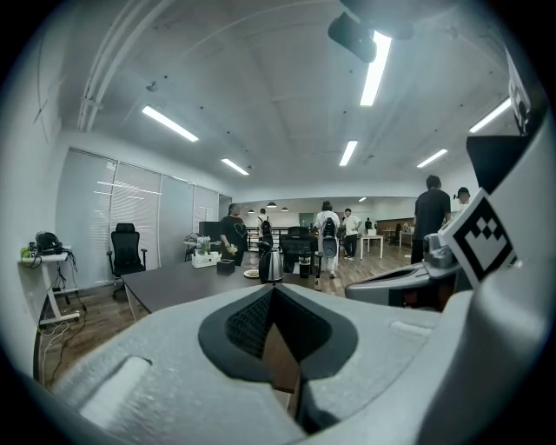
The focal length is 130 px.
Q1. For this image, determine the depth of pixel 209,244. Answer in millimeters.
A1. Roughly 1169 mm

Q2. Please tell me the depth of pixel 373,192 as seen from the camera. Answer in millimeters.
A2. Roughly 4038 mm

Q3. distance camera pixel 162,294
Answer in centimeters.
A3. Roughly 51 cm

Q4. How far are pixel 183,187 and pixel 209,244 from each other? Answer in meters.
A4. Roughly 2.98 m

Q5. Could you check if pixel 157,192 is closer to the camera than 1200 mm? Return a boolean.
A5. False

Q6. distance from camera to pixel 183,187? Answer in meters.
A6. Roughly 3.16 m

